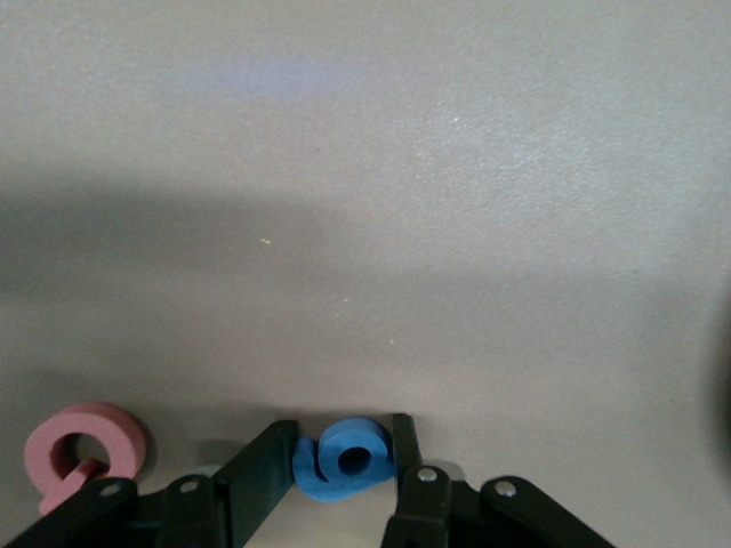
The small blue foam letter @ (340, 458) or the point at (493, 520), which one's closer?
It looks like the point at (493, 520) is nearer.
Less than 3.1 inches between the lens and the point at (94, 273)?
no
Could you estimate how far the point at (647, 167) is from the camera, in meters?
Somewhere near 0.149 meters.
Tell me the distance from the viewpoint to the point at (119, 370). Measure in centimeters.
Roughly 14.1 centimeters from the viewpoint.
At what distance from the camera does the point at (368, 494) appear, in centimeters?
15.9 centimeters from the camera.
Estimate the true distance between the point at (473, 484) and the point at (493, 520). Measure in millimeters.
About 66 millimeters apart.
